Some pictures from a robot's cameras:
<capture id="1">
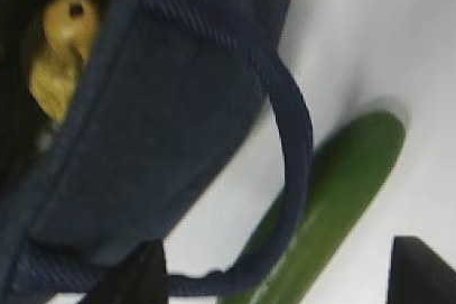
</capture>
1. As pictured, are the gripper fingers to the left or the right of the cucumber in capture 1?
left
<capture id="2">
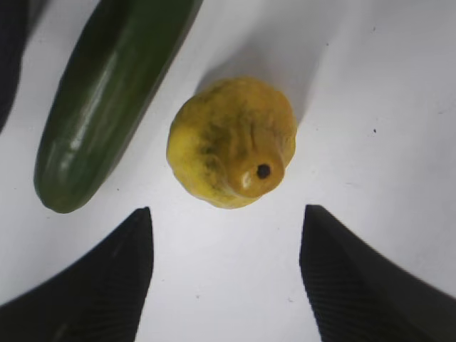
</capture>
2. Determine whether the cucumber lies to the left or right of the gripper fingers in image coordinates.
left
